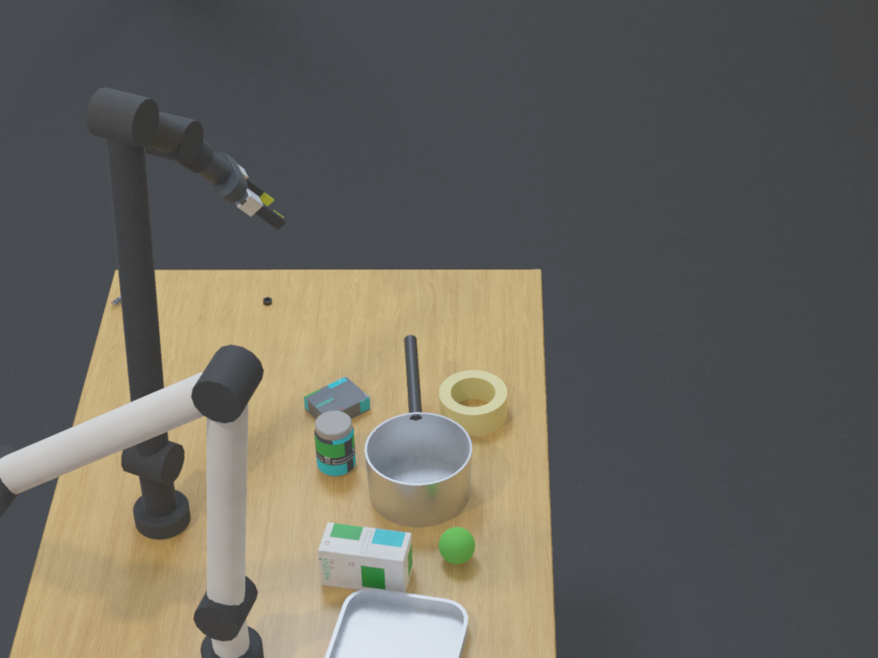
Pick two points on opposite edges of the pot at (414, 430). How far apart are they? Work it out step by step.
True size ≈ 14.9 cm
Opposite edges: (372, 430), (465, 430)
Apparent size = 465 - 372 = 93 px
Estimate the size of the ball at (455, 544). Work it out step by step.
True size ≈ 5.6 cm
Opposite edges: (443, 532), (469, 558)
Apparent size = √((469 - 443)² + (558 - 532)²) = 37 px
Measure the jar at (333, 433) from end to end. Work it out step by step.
True size ≈ 10.7 cm
Opposite edges: (332, 411), (337, 475)
Apparent size = √((337 - 332)² + (475 - 411)²) = 64 px
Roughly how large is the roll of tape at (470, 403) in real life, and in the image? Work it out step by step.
True size ≈ 11.2 cm
Opposite edges: (439, 403), (506, 403)
Apparent size = 506 - 439 = 67 px
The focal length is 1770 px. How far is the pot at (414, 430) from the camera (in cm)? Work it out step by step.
Distance from the camera = focal length × true size / apparent size = 1770 × 14.9 / 93 = 283.6 cm
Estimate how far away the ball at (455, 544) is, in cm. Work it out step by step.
Distance from the camera = focal length × true size / apparent size = 1770 × 5.6 / 37 = 267.9 cm
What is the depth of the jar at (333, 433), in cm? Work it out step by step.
Distance from the camera = focal length × true size / apparent size = 1770 × 10.7 / 64 = 295.9 cm
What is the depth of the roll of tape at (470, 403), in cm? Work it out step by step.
Distance from the camera = focal length × true size / apparent size = 1770 × 11.2 / 67 = 295.9 cm
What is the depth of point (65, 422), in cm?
413.5
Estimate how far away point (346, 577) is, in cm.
268.3
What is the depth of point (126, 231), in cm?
247.6
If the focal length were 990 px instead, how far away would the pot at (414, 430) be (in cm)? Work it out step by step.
Distance from the camera = focal length × true size / apparent size = 990 × 14.9 / 93 = 158.6 cm
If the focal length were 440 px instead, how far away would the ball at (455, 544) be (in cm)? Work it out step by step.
Distance from the camera = focal length × true size / apparent size = 440 × 5.6 / 37 = 66.6 cm
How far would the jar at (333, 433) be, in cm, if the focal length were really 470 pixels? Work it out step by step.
Distance from the camera = focal length × true size / apparent size = 470 × 10.7 / 64 = 78.6 cm
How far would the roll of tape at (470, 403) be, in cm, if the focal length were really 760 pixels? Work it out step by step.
Distance from the camera = focal length × true size / apparent size = 760 × 11.2 / 67 = 127.0 cm
